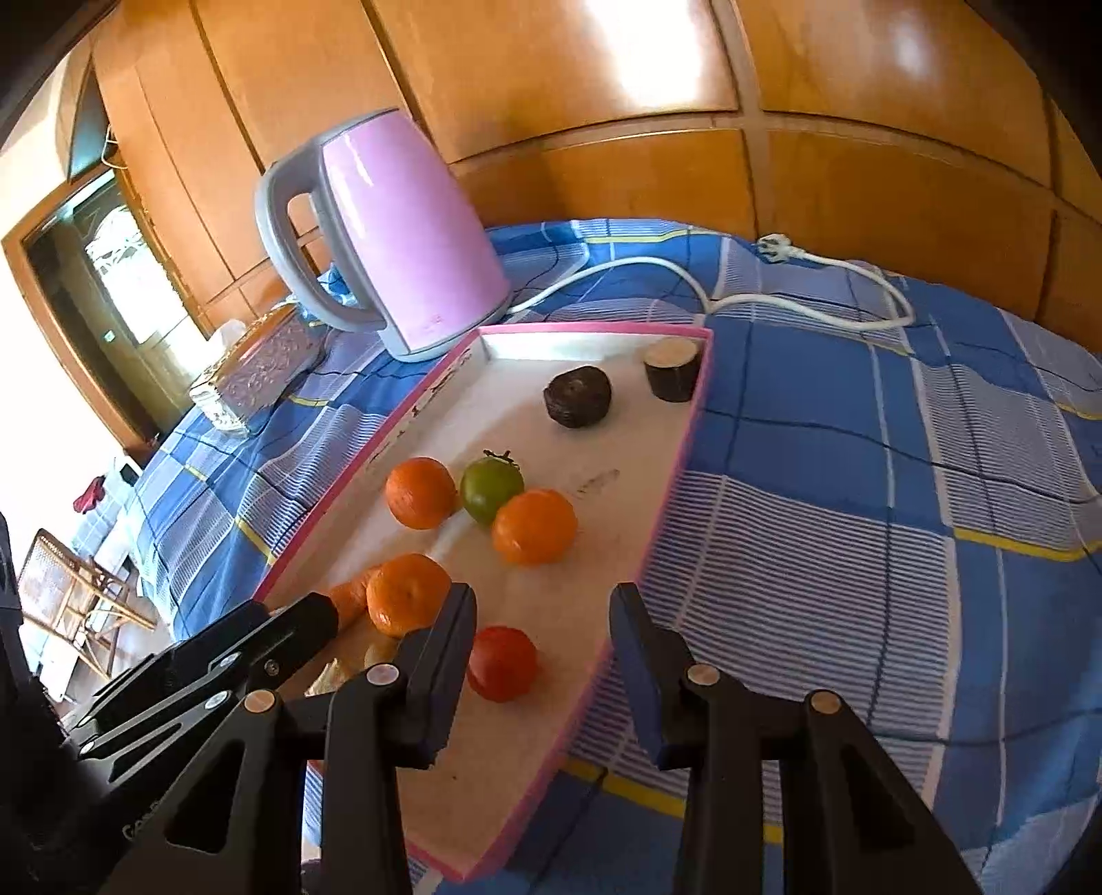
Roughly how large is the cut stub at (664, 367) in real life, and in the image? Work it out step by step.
Real size ≈ 3.3 cm
Edges: (641, 363), (698, 374)
Size in the image = √((698 − 641)² + (374 − 363)²) = 58 px
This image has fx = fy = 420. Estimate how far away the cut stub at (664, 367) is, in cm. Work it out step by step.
Distance from the camera = focal length × real size / size in the image = 420 × 3.3 / 58 = 23.9 cm
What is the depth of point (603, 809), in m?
0.119
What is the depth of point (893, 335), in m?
0.232
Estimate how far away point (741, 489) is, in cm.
19.8
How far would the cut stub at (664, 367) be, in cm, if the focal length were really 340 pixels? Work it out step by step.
Distance from the camera = focal length × real size / size in the image = 340 × 3.3 / 58 = 19.3 cm
